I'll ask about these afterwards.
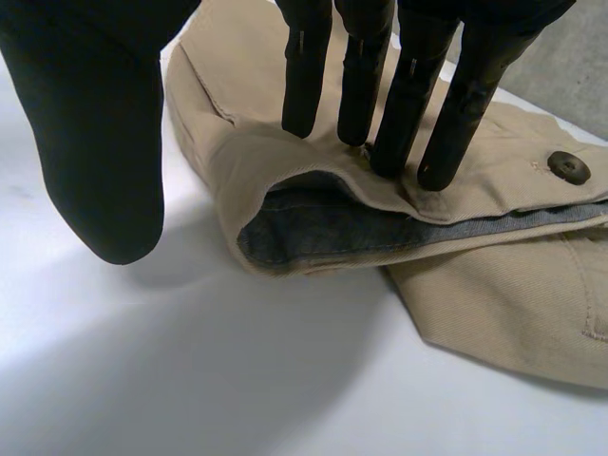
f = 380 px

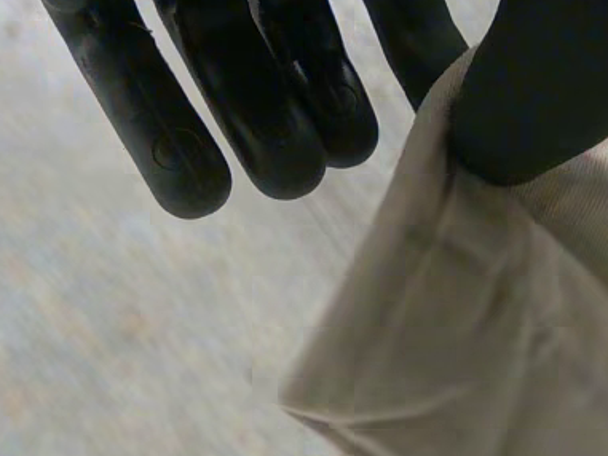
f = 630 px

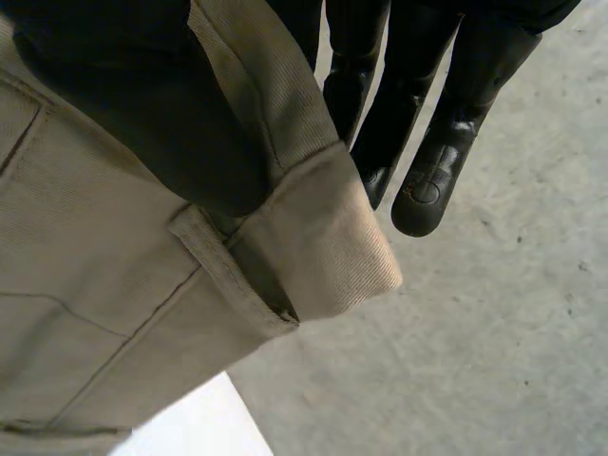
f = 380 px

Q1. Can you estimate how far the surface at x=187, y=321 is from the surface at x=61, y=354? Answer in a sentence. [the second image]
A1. It comes to 136 millimetres.

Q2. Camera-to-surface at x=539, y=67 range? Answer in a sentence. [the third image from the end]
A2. It's roughly 606 millimetres from the lens.

